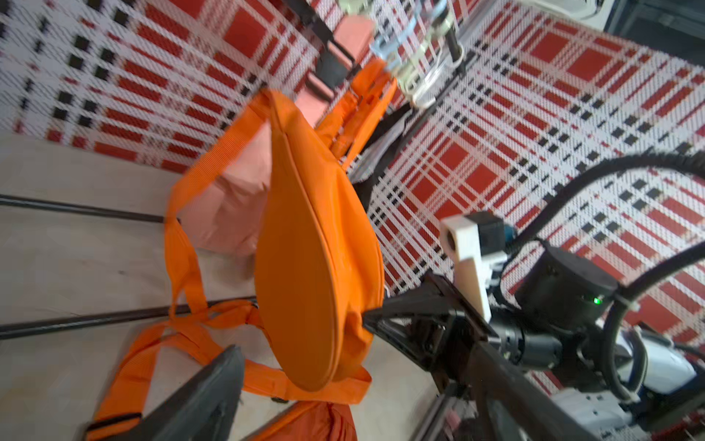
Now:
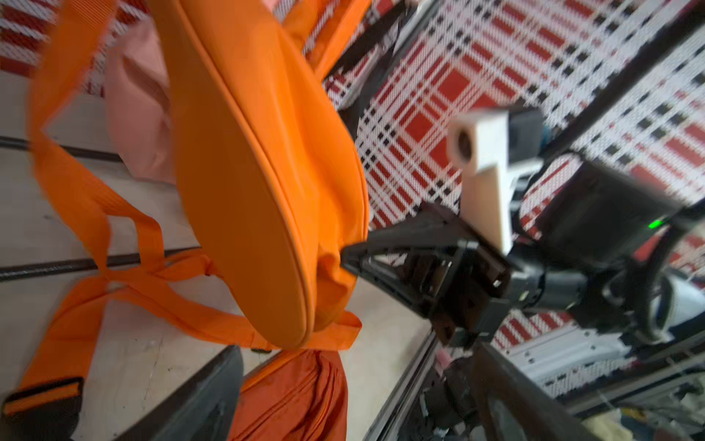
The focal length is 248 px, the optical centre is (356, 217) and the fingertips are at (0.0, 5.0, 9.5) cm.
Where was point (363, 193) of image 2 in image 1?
[380, 271]
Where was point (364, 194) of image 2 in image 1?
[380, 273]
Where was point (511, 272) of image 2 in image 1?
[489, 337]
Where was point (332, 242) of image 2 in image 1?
[357, 304]
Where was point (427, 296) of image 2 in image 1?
[428, 353]
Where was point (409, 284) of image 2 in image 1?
[414, 342]
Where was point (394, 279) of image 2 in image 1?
[403, 337]
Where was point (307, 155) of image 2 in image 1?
[346, 245]
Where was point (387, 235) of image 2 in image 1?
[397, 303]
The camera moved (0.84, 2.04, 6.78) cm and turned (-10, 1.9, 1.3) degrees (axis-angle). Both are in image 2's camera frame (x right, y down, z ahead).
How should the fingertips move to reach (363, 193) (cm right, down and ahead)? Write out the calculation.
In image 1: (380, 271)
Lens distortion: small, but non-square pixels can throw off triangulation
Depth: about 15.6 cm
Right of the camera = (x - centre x) * depth / focal length = (363 - 356) * 15.6 / 248 = 0.4 cm
Down from the camera = (y - centre y) * depth / focal length = (193 - 217) * 15.6 / 248 = -1.5 cm
From the fingertips = (right, down, depth) - fingertips = (0.4, -1.5, 15.6) - (0.0, 5.0, 9.5) = (0.4, -6.5, 6.1) cm
Between the fingers? no
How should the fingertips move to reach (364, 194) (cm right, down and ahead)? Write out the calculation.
In image 1: (380, 273)
Lens distortion: small, but non-square pixels can throw off triangulation
Depth: about 15.7 cm
Right of the camera = (x - centre x) * depth / focal length = (364 - 356) * 15.7 / 248 = 0.5 cm
Down from the camera = (y - centre y) * depth / focal length = (194 - 217) * 15.7 / 248 = -1.5 cm
From the fingertips = (right, down, depth) - fingertips = (0.5, -1.5, 15.7) - (0.0, 5.0, 9.5) = (0.5, -6.5, 6.2) cm
Between the fingers? no
